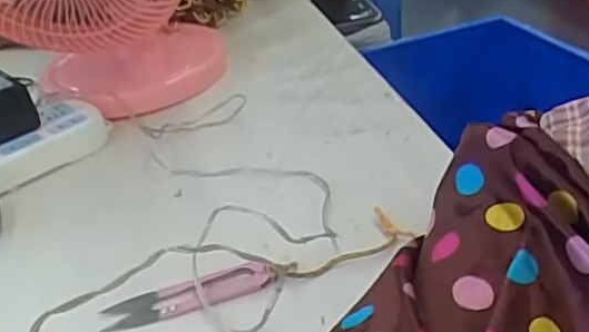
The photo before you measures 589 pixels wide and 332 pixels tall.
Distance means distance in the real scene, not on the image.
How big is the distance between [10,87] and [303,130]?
0.807ft

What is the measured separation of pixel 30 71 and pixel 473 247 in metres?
0.594

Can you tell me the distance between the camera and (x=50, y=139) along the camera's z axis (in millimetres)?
537

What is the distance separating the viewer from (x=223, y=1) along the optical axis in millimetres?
800

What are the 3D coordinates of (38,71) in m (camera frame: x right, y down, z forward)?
(-0.290, -0.107, 0.716)

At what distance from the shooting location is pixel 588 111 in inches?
12.41

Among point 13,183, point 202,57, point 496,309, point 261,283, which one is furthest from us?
point 202,57

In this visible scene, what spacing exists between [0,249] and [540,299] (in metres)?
0.366

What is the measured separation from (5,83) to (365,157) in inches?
12.17

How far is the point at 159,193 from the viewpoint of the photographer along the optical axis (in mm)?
503

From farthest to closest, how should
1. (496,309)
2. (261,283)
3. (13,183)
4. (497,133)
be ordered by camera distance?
(13,183) > (261,283) > (497,133) > (496,309)

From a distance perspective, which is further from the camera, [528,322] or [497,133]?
[497,133]

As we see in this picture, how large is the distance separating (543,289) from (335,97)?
12.95 inches

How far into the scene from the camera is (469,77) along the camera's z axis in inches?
52.70

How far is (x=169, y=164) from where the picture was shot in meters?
0.517

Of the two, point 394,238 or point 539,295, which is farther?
point 394,238

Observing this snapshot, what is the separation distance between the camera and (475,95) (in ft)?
4.465

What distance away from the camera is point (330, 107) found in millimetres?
569

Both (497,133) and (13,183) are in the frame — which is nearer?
(497,133)

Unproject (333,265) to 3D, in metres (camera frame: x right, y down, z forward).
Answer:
(0.024, 0.062, 0.395)

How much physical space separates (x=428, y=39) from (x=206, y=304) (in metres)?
1.091

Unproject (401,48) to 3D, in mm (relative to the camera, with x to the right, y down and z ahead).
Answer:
(228, -251, 1347)

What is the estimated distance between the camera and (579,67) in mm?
1474
